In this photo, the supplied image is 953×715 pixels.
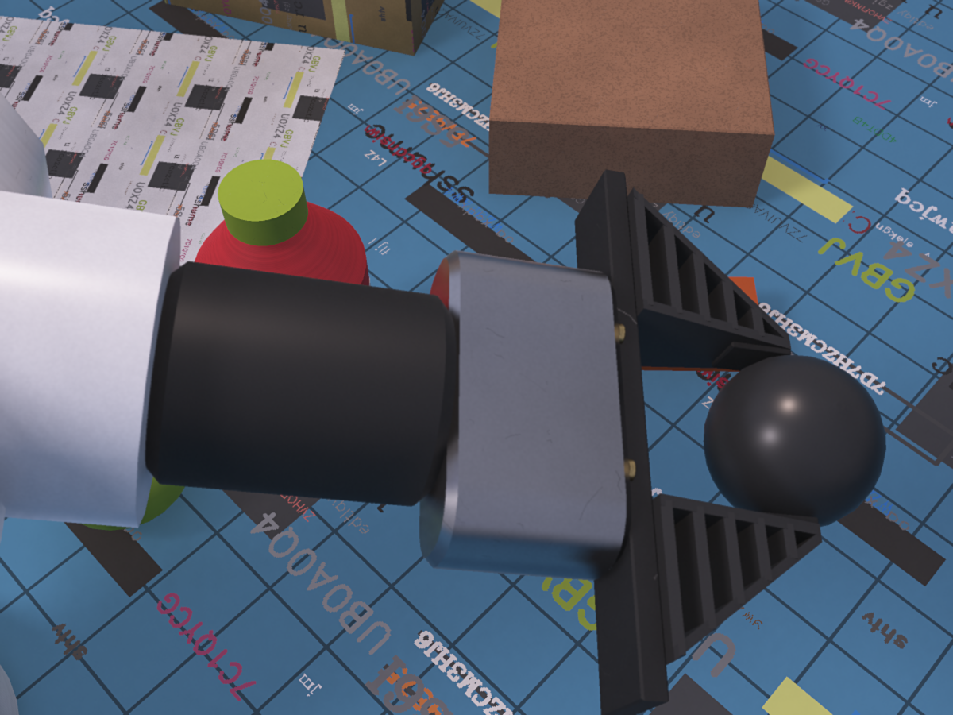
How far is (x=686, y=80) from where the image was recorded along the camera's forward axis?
0.520 metres

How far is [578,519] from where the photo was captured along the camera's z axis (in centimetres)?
21.4

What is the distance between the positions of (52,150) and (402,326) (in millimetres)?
431

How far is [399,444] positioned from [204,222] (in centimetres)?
36.4

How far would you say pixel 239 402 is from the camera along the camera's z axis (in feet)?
0.660

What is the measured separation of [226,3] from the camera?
2.052ft

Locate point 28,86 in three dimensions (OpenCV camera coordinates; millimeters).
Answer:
(-259, -157, 599)

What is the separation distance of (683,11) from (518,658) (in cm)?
34.8

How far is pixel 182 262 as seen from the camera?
52.3 centimetres

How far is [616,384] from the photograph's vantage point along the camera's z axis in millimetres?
230

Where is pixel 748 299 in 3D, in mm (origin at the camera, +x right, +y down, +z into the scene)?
(69, -15, 261)

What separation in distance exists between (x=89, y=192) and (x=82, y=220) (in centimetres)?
37.9

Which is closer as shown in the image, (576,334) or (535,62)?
(576,334)

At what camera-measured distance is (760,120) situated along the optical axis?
504mm

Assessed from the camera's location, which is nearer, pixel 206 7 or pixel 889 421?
pixel 889 421

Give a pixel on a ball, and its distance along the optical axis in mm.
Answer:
(795, 439), 234 mm

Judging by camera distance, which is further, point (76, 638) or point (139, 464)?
point (76, 638)

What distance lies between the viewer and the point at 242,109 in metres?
0.587
